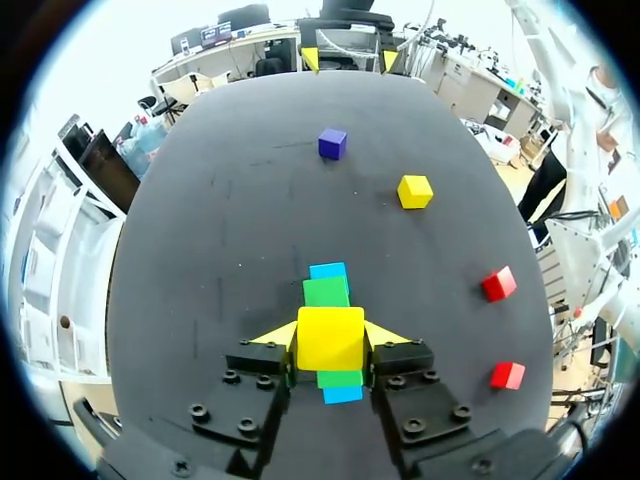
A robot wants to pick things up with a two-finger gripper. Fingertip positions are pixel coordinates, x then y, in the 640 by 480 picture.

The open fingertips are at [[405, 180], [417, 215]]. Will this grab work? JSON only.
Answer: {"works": true}

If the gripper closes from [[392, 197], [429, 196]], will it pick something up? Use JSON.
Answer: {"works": true}

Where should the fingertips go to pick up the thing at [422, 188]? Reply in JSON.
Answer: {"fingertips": [[389, 181], [435, 210]]}

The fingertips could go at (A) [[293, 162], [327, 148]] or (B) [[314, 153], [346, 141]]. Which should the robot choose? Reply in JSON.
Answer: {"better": "B", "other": "finger_hits_object"}

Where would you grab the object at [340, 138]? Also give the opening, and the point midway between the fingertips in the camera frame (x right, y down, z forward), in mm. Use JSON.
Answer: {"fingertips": [[314, 144], [350, 153]], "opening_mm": 54, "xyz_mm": [4, -136, 277]}

